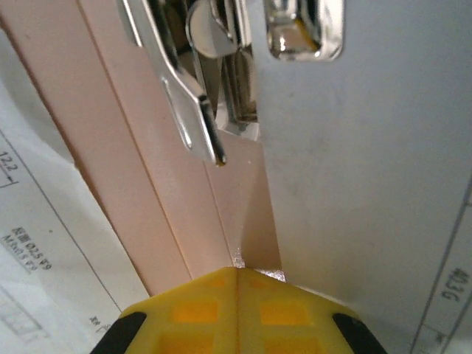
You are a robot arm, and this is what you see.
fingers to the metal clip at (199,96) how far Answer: 0.065 m from the fingertips.
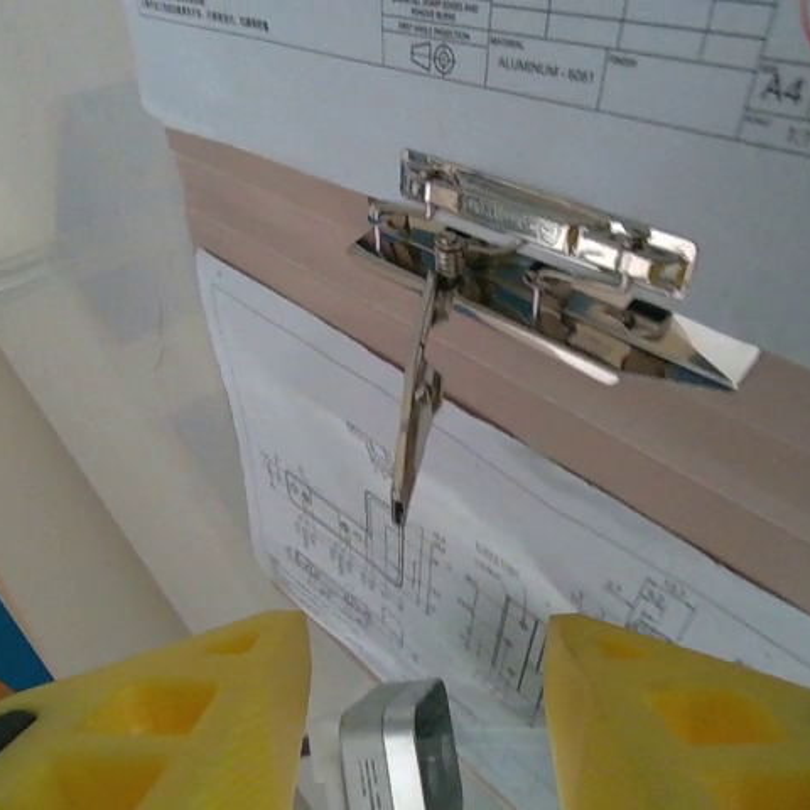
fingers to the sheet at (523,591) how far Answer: 0.119 m from the fingertips.
